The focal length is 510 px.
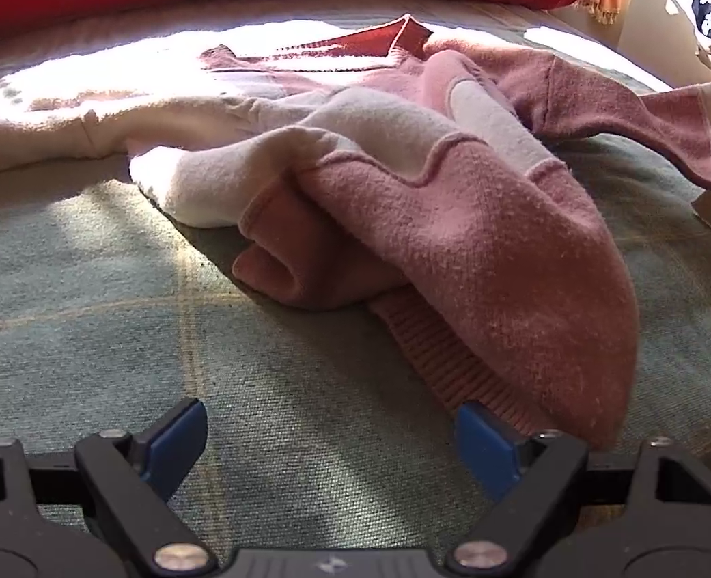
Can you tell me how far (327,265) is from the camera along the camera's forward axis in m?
0.229

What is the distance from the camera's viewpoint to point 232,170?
22.7cm

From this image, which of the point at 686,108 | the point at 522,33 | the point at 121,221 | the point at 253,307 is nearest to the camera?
the point at 253,307

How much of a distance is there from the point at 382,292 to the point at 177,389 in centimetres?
10.1

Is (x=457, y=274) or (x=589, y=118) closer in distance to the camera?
(x=457, y=274)

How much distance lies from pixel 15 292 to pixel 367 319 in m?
0.180

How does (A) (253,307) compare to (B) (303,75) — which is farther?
(B) (303,75)

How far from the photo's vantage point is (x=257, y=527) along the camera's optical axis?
16.1 centimetres

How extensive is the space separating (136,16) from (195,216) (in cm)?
53.2

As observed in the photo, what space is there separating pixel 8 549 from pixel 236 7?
2.395 ft

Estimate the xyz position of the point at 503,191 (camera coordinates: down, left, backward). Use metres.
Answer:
(-0.034, -0.053, -0.174)

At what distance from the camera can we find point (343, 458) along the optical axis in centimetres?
18.5

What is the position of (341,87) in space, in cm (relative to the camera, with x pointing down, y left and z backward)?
(-16.8, 1.0, -40.4)

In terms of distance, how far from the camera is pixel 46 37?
538 millimetres

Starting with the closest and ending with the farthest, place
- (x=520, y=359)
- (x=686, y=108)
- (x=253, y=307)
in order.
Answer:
(x=520, y=359) < (x=253, y=307) < (x=686, y=108)

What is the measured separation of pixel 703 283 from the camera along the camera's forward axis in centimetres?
29.6

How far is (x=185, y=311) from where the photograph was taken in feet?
0.736

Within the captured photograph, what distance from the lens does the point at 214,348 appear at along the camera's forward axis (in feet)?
0.695

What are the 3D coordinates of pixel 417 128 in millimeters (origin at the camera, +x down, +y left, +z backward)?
(-69, -27, -213)

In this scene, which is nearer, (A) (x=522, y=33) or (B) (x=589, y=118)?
(B) (x=589, y=118)

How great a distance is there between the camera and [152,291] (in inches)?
9.07

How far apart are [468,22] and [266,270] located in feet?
2.127

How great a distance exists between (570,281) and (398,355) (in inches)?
3.42
